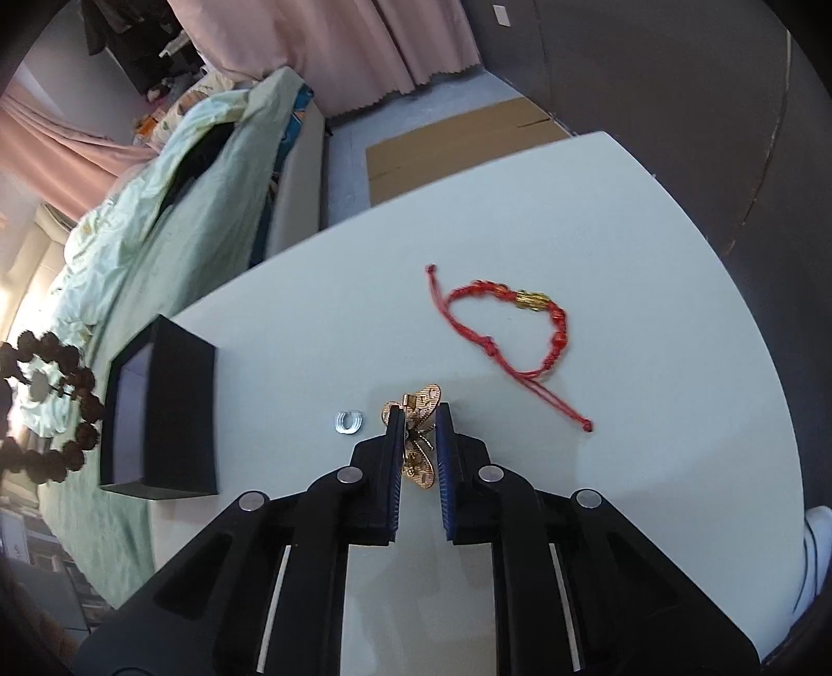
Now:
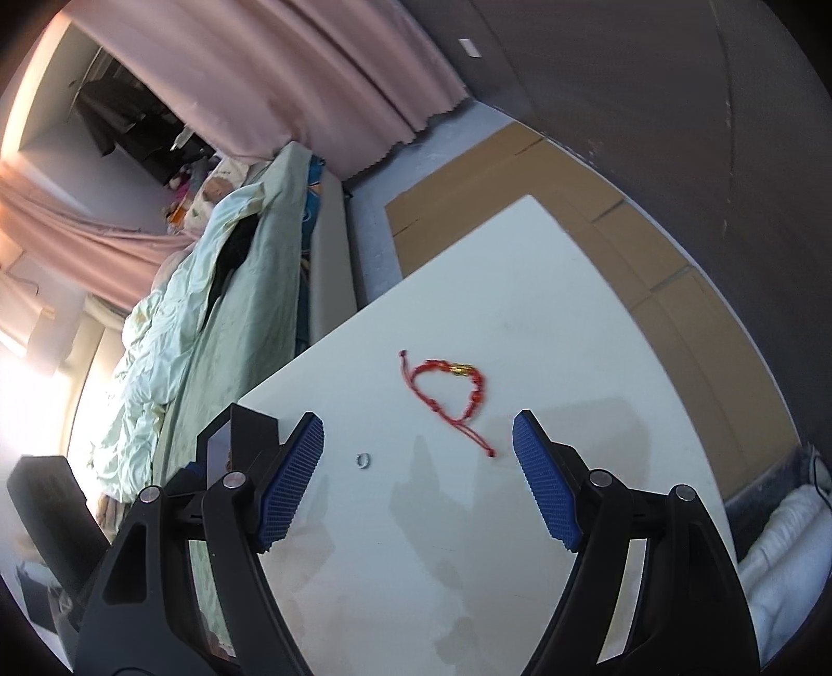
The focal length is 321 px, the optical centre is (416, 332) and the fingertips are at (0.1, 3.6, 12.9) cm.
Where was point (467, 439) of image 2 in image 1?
[541, 402]
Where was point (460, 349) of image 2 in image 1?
[515, 277]
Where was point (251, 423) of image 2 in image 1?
[181, 346]
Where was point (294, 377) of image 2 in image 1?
[249, 293]
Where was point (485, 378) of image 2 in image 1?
[566, 318]
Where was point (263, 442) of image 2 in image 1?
[194, 375]
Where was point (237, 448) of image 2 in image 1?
[155, 378]
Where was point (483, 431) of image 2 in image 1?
[564, 393]
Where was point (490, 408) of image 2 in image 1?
[574, 362]
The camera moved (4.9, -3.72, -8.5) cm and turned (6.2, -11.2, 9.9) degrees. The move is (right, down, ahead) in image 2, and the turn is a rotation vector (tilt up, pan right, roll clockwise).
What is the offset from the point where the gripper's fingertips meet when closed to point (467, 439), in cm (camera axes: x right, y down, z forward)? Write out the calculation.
Match in image 1: (541, 402)
Lens distortion: small
Without the rotation = (541, 402) rotated by (-6.2, 11.2, -9.9) degrees = (641, 417)
Shift in x = 641 - 467 = 174 px
Pixels from centre = 641 - 416 = 225 px
Depth = (focal length * move right - pixels from centre * move ahead) / shift = (321 * 4.9 - 225 * (-8.5)) / 174 = (1572.9 - (-1912.5)) / 174 = 3485.4 / 174 = 20.0 cm
Right of the camera: about 3.3 cm
Down from the camera: about 7.0 cm
From the fingertips = (right, down, depth) - fingertips = (3.3, 7.0, 20.0) - (0.1, 3.6, 12.9) = (3.2, 3.4, 7.1) cm
Between the fingers? no
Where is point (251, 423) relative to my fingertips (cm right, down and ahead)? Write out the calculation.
Match in image 1: (181, 346)
Lens distortion: too large to triangulate
Depth: about 29.3 cm
Right of the camera: about -17.2 cm
Down from the camera: about 9.4 cm
From the fingertips = (right, down, depth) - fingertips = (-17.2, 9.4, 29.3) - (0.1, 3.6, 12.9) = (-17.3, 5.8, 16.4) cm
Between the fingers? no
